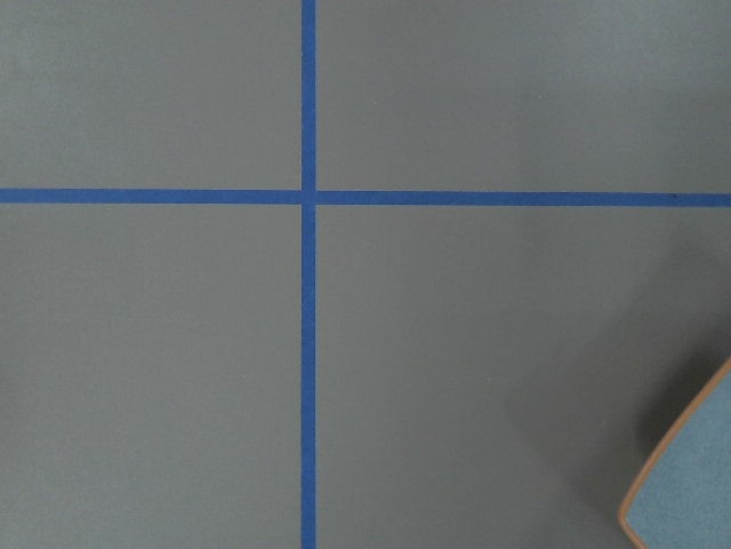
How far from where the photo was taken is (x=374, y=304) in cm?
37.2

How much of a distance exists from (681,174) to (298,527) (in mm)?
373

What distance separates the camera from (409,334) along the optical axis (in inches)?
14.65

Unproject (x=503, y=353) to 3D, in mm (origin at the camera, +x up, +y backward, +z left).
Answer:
(-55, -375, -97)

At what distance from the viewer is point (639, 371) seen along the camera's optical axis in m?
0.379

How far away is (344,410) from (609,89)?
0.302 meters

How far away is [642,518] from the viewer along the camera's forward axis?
0.311 m

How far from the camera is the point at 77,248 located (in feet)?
1.189

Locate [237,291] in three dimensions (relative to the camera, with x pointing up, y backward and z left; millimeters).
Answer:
(-10, -367, 89)

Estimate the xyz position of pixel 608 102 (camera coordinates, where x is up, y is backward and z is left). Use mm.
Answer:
(128, -390, -179)

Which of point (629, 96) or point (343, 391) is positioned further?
point (629, 96)

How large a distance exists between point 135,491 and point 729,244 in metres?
0.456

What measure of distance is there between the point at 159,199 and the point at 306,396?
17.0 cm

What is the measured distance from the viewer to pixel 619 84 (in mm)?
391

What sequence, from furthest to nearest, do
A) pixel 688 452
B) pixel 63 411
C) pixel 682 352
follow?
pixel 682 352
pixel 63 411
pixel 688 452

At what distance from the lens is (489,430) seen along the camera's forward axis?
1.218 ft

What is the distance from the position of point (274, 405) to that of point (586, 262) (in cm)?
24.3

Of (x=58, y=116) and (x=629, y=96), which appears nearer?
(x=58, y=116)

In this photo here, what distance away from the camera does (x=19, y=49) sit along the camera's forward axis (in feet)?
1.204

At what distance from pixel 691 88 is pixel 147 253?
41.4 cm

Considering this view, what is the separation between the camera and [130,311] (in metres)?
0.362

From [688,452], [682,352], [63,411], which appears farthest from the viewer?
[682,352]
